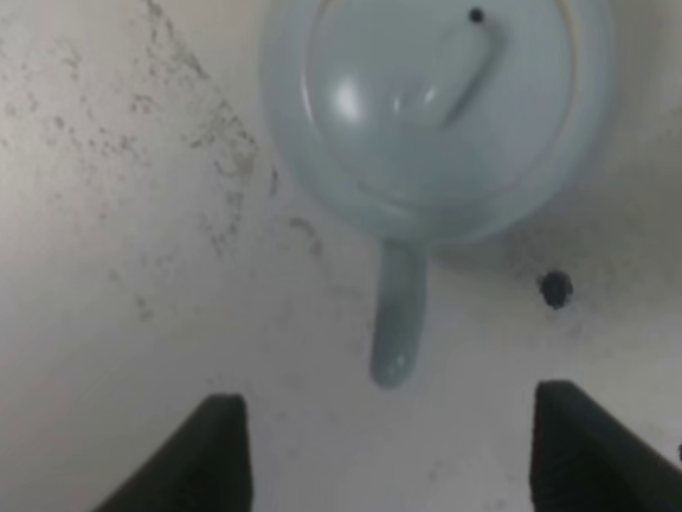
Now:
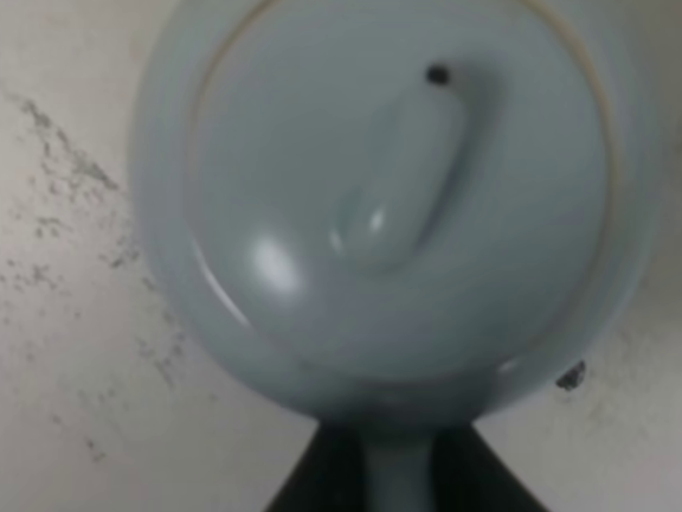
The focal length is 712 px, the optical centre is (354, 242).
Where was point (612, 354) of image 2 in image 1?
[596, 282]
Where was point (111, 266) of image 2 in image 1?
[190, 146]
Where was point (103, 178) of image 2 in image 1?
[197, 68]
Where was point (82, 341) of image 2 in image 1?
[152, 209]
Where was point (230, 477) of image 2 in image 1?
[257, 347]
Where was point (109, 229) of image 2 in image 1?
[194, 113]
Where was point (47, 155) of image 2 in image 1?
[153, 41]
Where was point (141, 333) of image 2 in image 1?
[204, 209]
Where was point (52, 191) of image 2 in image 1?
[151, 72]
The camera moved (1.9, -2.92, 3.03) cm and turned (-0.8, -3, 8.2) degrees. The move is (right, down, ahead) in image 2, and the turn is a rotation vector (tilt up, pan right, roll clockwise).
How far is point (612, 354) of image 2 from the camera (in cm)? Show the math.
In image 1: (596, 282)
Lens distortion: small
Without the rotation = (596, 282) rotated by (0.8, 3, -8.2) degrees = (641, 234)
Shift in y = 234 − 354 = -120 px
Pixels from centre = 234 − 242 = -8 px
Depth = (focal length × move down − pixels from centre × move ahead) / shift = (712 × (-2.92) − (-8) × 3.03) / (-120) = (-2079.04 − (-24.24)) / (-120) = -2054.8 / (-120) = 17.1 cm
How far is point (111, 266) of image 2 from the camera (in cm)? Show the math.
In image 1: (190, 146)
Lens distortion: small
Without the rotation = (190, 146) rotated by (0.8, 3, -8.2) degrees = (216, 159)
Shift in y = 159 − 266 = -107 px
Pixels from centre = 159 − 242 = -83 px
Depth = (focal length × move down − pixels from centre × move ahead) / shift = (712 × (-2.92) − (-83) × 3.03) / (-107) = (-2079.04 − (-251.49)) / (-107) = -1827.55 / (-107) = 17.1 cm
